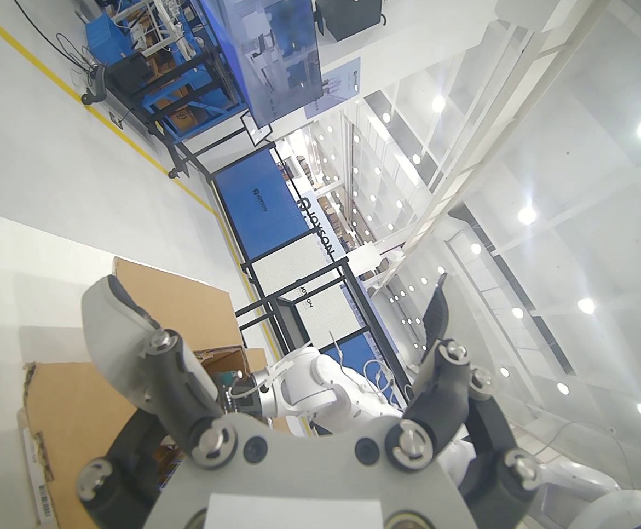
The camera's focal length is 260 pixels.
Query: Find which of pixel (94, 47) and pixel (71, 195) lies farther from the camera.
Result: pixel (94, 47)
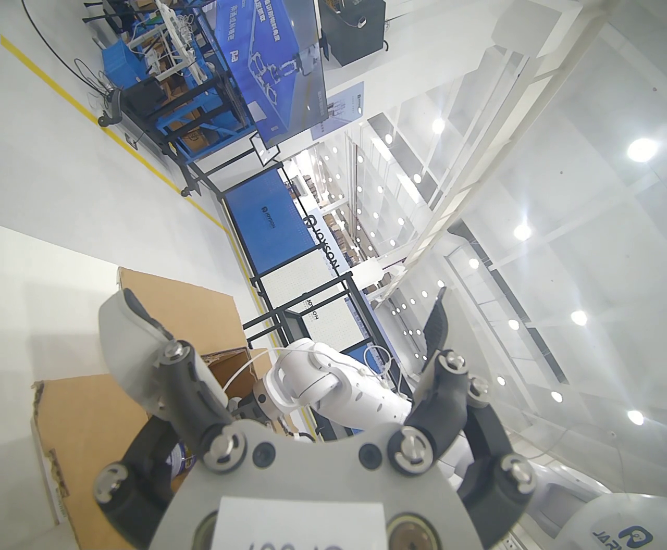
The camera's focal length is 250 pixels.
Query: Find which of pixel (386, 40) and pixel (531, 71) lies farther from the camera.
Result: pixel (531, 71)
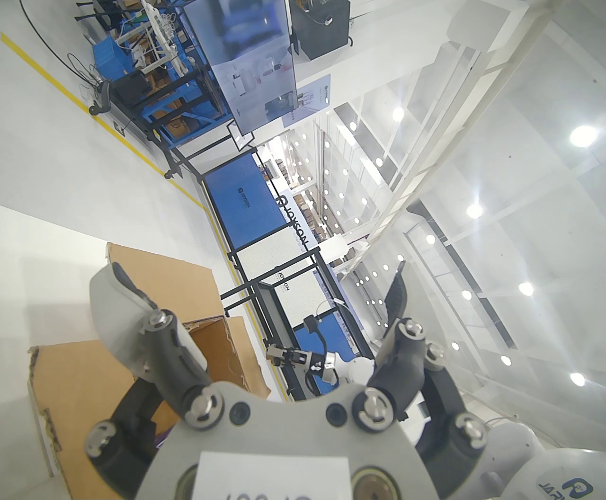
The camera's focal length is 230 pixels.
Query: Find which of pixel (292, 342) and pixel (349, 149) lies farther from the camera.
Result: pixel (349, 149)
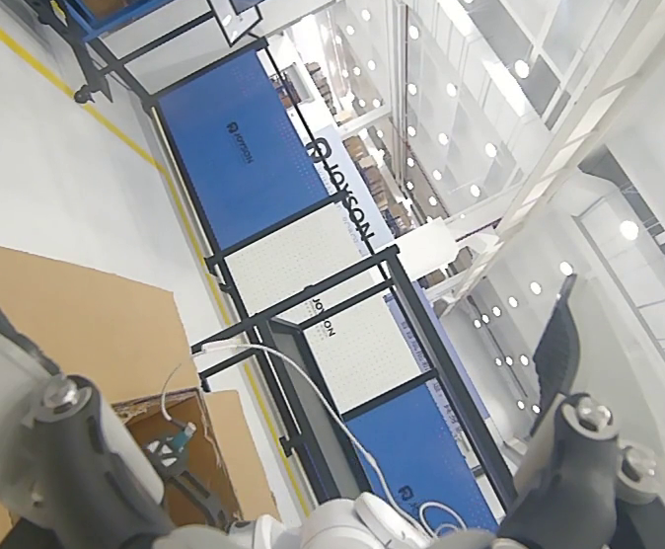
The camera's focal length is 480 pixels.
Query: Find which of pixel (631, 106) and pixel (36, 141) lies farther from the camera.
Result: pixel (631, 106)
